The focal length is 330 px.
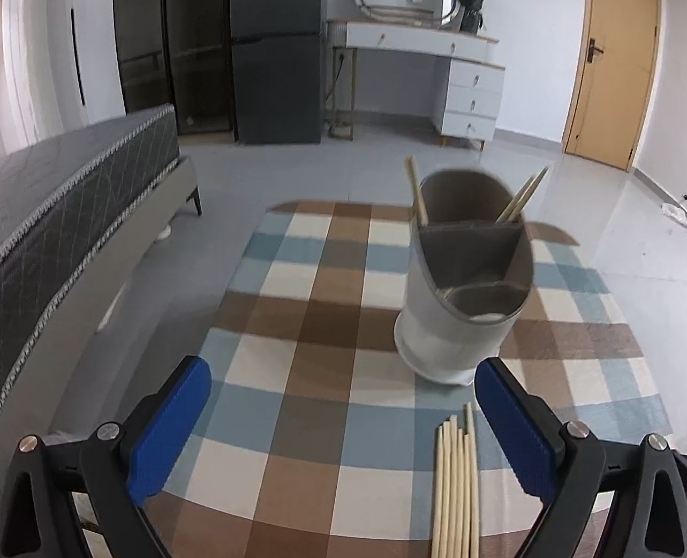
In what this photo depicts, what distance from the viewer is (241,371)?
312mm

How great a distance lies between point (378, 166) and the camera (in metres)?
1.525

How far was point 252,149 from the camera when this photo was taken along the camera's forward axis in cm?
168.9

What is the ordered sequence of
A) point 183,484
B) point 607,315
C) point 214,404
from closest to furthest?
point 183,484 → point 214,404 → point 607,315

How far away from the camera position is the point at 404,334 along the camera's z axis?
0.306 meters

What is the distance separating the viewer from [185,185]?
99.2 cm

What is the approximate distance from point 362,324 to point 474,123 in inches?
69.46

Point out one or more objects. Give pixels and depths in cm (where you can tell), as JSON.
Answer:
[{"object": "bed", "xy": [21, 239]}, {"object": "grey-and-white utensil holder", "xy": [465, 293], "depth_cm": 24.8}, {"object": "fridge", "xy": [278, 24], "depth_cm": 125.1}, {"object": "checked bench", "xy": [320, 335], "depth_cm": 35.1}]

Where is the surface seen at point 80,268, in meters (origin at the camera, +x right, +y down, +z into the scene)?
(-0.575, -0.020, 0.551)

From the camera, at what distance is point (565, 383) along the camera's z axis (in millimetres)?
297

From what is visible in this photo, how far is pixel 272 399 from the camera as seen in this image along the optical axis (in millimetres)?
292

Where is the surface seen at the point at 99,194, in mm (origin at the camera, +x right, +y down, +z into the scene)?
(-569, -193, 596)

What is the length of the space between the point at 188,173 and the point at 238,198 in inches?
11.00

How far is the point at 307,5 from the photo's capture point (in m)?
1.188

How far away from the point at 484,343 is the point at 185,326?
736 mm

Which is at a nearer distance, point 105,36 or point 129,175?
point 129,175

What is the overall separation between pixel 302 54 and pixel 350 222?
1.359 meters

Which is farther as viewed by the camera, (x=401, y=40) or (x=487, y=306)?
(x=401, y=40)
